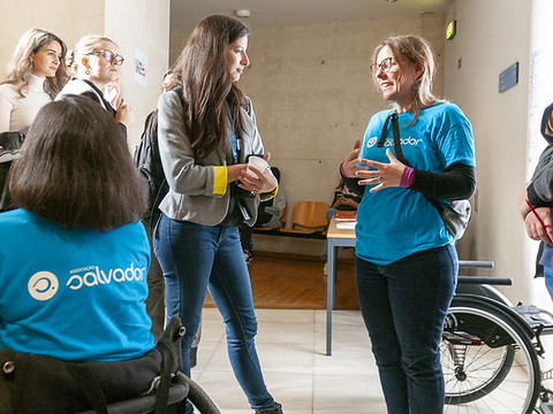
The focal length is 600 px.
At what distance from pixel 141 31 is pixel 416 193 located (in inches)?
113

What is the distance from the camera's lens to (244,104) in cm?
217

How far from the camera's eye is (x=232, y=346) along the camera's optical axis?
2.16 metres

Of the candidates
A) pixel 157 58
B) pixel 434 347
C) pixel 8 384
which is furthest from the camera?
pixel 157 58

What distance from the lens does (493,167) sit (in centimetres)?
450

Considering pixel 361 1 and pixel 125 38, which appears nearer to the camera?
pixel 125 38

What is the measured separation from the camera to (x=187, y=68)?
6.70 ft

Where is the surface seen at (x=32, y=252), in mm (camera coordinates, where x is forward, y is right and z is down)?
(1097, -442, 81)

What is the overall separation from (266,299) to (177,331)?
4.00 m

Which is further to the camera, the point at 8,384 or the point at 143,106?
the point at 143,106

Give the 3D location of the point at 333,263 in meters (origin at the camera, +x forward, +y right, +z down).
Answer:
(3.66, 0.35, 0.34)

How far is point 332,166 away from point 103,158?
22.8ft

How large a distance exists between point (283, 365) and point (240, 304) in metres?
1.40

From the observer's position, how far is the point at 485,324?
2.34 m

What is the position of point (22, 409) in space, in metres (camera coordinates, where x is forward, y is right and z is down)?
(1.01, -0.41, 0.33)

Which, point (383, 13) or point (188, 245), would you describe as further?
point (383, 13)

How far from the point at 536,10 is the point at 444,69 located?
13.1 feet

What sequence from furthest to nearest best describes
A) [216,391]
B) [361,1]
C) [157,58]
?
[361,1] > [157,58] > [216,391]

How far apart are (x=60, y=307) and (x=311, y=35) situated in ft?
24.2

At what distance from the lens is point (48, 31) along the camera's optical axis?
124 inches

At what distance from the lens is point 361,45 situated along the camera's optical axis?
7.75 metres

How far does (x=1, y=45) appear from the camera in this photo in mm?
3428

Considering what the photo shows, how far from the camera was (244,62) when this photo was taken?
6.97 ft
